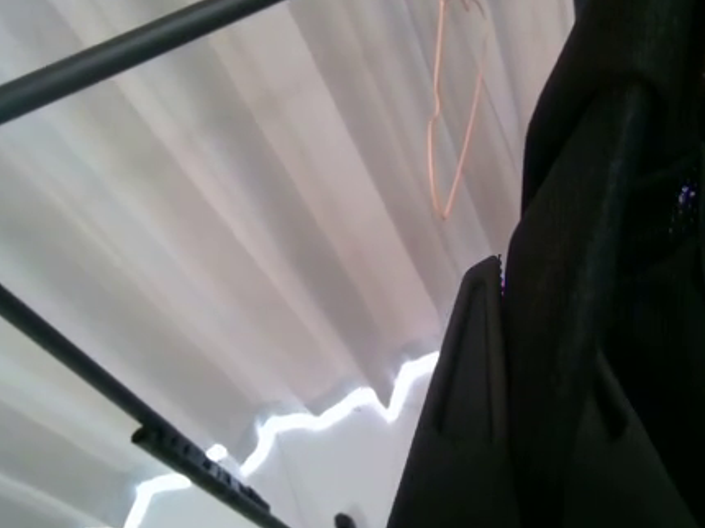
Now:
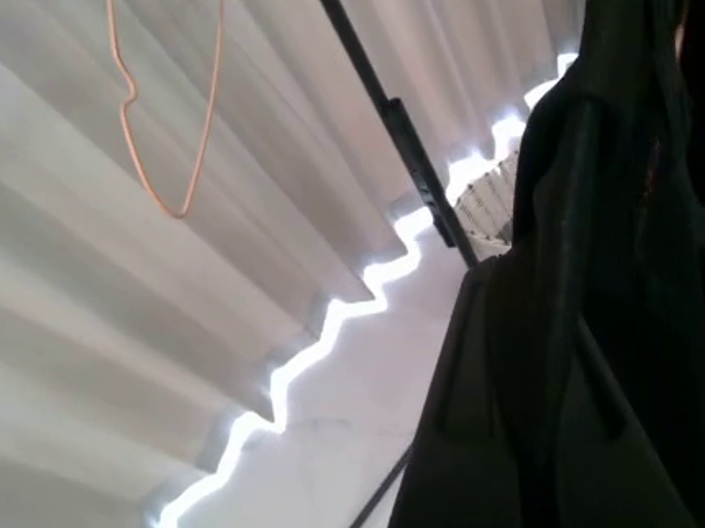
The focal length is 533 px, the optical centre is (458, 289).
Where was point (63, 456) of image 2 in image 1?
[222, 360]
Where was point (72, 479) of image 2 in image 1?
[222, 381]
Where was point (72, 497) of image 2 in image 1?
[217, 396]
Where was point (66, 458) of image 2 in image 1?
[224, 362]
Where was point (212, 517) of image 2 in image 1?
[311, 455]
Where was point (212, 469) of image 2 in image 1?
[323, 415]
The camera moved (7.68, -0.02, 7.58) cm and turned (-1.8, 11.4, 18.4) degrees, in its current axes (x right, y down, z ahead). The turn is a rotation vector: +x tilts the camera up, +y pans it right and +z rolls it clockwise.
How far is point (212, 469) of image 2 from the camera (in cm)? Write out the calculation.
Same point in image 1: (323, 415)
Lens distortion: small
With the camera's turn undone = (323, 415) rotated by (1.8, -11.4, -18.4) degrees = (255, 461)
Disparity in x = 255 − 212 = 43 px
Pixels from centre = 255 − 458 = -203 px
Depth = (focal length × move right − pixels from centre × move ahead) / disparity = (533 × 7.68 − (-203) × 7.58) / 43 = (4093.44 − (-1538.74)) / 43 = 5632.18 / 43 = 131.0 cm
